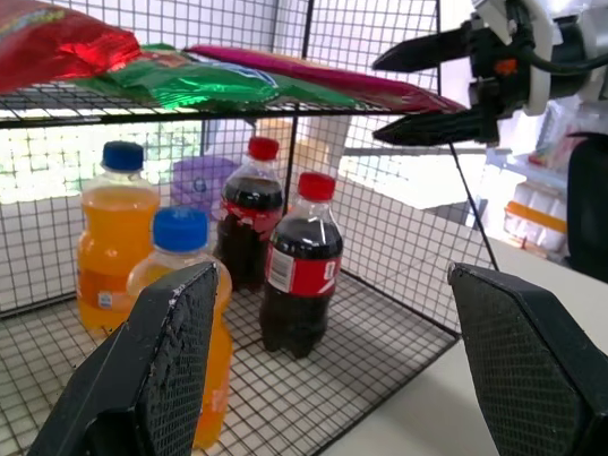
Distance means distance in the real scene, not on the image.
How far are the spot at pixel [342, 384] and the spot at pixel [257, 436] from each other?

Roughly 0.086 m.

depth of the spot at pixel [523, 384]

Looks like 0.072 m.

Relative to the camera, is the spot at pixel [424, 94] nearer than the spot at pixel [129, 336]? (yes/no)

no

Next: the spot at pixel [503, 355] or the spot at pixel [298, 259], which is closer to the camera?

the spot at pixel [503, 355]

Guess how far the spot at pixel [342, 384] is from the lens.

Approximately 0.350 m.

How far does the spot at pixel [257, 436] lie from the point of view of this shot?

About 0.292 m from the camera.

